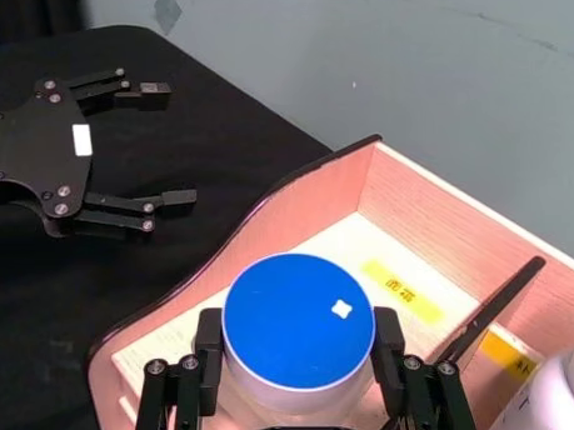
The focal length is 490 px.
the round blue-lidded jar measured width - 1.8 in
